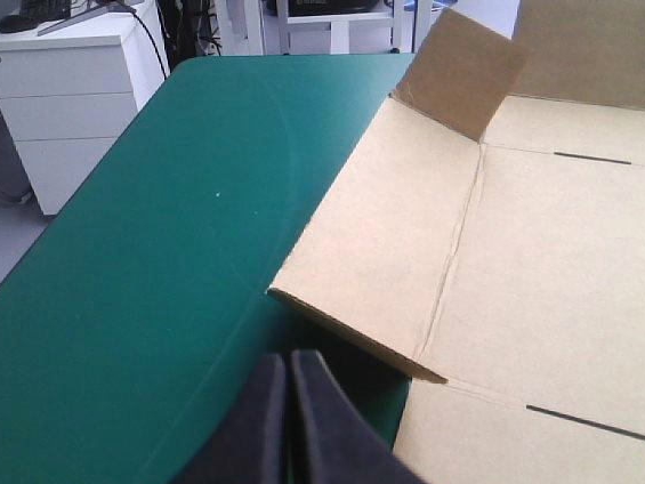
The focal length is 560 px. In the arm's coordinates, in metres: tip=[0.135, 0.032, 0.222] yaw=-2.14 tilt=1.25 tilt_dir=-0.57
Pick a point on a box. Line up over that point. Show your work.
Box: at (474, 248)
Going straight down, the gripper lands: below the picture
Gap right in the picture ≈ 0.142 m
Gap up in the picture ≈ 0.242 m
Picture right, in the arm's axes = (cos(yaw), sin(yaw)) = (cos(-2.14), sin(-2.14)) = (-0.539, -0.842)
Picture up, in the arm's axes = (-sin(yaw), cos(yaw)) = (0.842, -0.539)
Move = gap right * picture right + gap up * picture up = 0.142 * (-0.539, -0.842) + 0.242 * (0.842, -0.539) = (0.127, -0.250) m
Goal = tip + move = (0.135, 0.032) + (0.127, -0.250) = (0.262, -0.218) m
Distance to move = sqrt(0.127^2 + (-0.250)^2) = 0.280 m
Already lined up (within 0.02 m)? 0.280 >= 0.02, so no
